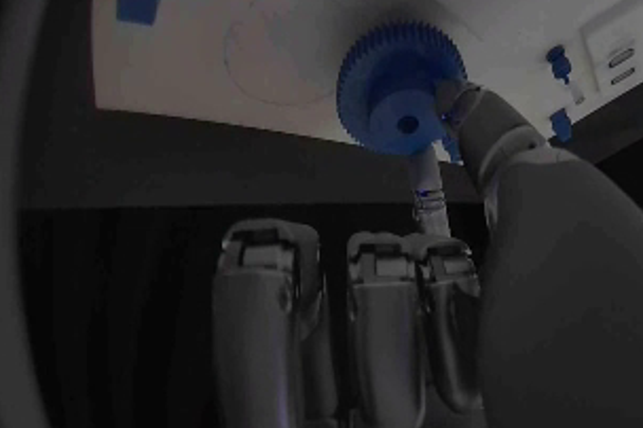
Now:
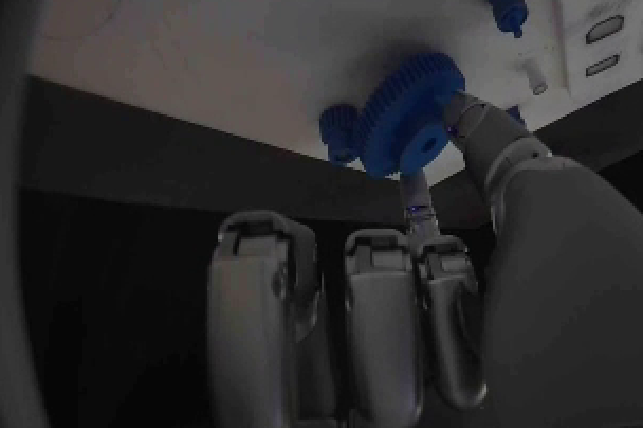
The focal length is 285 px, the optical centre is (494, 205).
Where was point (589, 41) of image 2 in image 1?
[611, 66]
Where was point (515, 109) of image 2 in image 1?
[561, 111]
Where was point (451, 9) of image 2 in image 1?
[526, 68]
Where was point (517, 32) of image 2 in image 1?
[565, 79]
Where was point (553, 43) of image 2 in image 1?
[587, 71]
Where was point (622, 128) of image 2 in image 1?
out of view
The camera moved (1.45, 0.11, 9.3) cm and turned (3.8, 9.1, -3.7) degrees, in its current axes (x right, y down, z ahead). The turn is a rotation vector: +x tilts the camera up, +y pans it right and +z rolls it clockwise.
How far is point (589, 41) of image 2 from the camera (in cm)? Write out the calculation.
Same point in image 1: (611, 66)
Lens distortion: too large to triangulate
Estimated depth ≈ 14.7 cm
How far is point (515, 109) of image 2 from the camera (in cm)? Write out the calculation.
Same point in image 1: (561, 111)
Lens distortion: too large to triangulate
Estimated depth ≈ 20.7 cm
